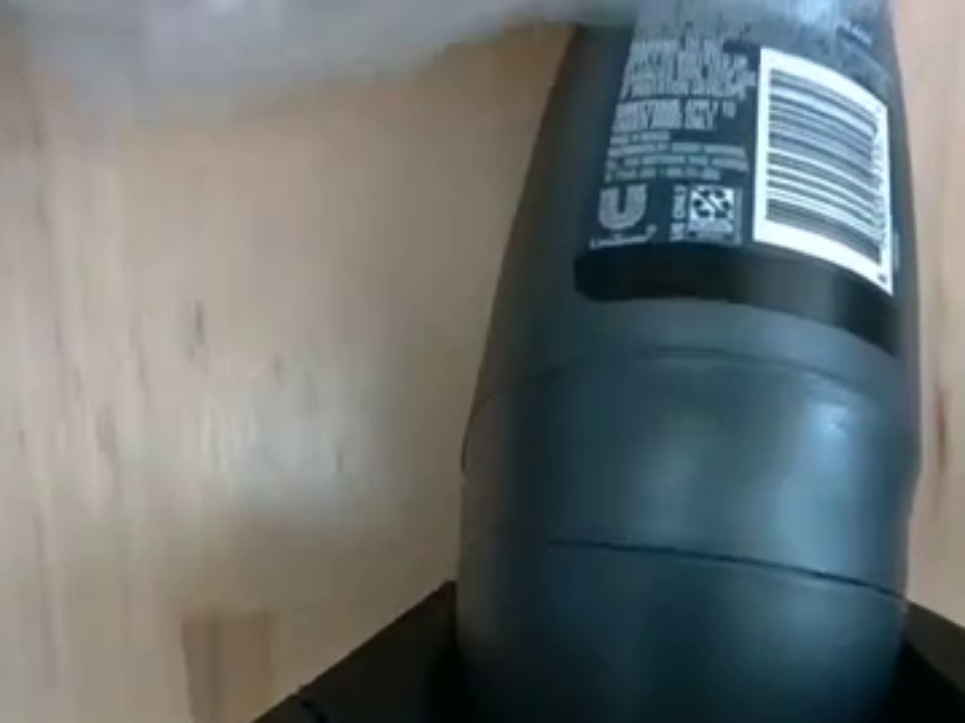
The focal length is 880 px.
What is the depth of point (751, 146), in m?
0.074
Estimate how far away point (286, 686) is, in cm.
10.5
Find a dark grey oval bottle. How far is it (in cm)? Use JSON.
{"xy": [684, 404], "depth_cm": 7.1}
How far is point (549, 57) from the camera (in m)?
0.103
